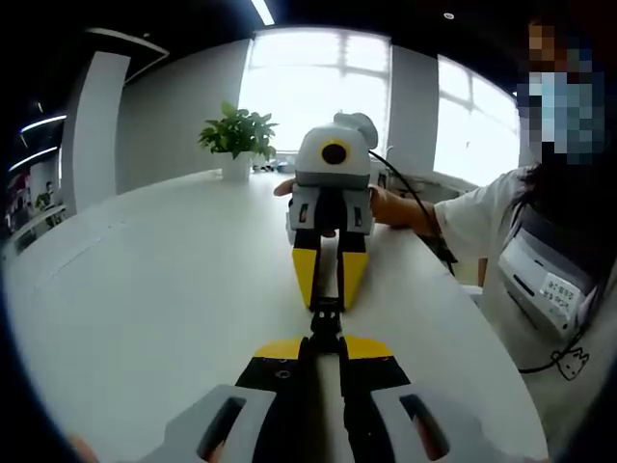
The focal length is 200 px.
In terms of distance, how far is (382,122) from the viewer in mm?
1987

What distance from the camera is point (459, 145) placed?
1.898 meters

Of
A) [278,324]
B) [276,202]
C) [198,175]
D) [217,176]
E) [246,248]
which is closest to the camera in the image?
[278,324]

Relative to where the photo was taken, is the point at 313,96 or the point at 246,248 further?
the point at 313,96

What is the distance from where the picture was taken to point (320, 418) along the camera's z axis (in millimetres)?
81

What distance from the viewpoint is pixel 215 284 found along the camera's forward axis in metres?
0.181

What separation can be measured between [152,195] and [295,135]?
1887 millimetres

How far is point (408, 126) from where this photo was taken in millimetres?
1897

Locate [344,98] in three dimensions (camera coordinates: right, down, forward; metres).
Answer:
(0.308, -1.638, 1.891)

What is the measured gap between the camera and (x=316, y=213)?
20.1 cm

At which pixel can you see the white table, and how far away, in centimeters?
(144, 281), 16.1 centimeters

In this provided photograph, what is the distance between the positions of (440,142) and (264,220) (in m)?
2.519

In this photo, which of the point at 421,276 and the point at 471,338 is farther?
the point at 421,276

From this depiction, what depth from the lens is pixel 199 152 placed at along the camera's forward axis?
202.5 cm

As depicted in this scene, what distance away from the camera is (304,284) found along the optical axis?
0.161 metres

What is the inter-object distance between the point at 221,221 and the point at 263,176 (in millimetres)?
702

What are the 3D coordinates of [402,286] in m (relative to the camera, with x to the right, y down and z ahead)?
(0.091, 0.047, 0.203)

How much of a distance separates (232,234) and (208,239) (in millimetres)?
38
